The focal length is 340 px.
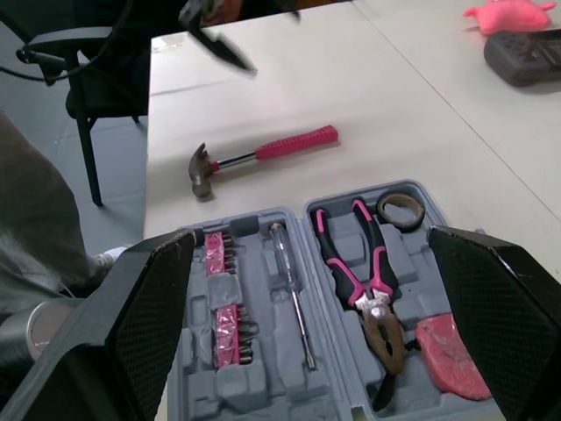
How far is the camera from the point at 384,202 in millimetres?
331

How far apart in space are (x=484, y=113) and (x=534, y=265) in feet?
1.380

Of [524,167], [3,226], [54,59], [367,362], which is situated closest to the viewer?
[367,362]

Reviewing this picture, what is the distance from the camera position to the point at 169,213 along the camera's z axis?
366mm

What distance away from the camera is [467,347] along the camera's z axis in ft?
0.275

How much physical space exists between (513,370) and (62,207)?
38.37 inches

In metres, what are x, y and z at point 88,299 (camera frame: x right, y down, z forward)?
(-0.036, 0.017, 0.063)

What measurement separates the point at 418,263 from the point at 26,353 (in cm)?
39.3

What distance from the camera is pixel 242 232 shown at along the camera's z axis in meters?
0.333

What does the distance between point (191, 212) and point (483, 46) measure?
0.497 meters

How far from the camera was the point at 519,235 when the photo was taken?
1.002ft

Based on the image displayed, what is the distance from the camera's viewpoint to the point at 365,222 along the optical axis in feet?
1.025

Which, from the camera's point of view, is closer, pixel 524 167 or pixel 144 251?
pixel 144 251

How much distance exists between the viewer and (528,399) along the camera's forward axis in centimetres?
6.4

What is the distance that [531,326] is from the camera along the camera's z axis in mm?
62

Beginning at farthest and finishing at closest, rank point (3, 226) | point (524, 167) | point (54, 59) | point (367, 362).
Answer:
point (54, 59), point (3, 226), point (524, 167), point (367, 362)

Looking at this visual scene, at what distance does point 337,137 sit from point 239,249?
0.602 ft

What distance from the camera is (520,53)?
43.2 cm

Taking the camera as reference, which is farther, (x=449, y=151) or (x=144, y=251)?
(x=449, y=151)

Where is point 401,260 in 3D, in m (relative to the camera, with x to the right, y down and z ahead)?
(0.103, 0.043, 0.291)

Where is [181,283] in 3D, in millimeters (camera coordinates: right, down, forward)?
(-26, 19, 90)

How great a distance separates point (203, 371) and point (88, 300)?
0.707 feet

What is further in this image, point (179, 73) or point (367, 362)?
point (179, 73)
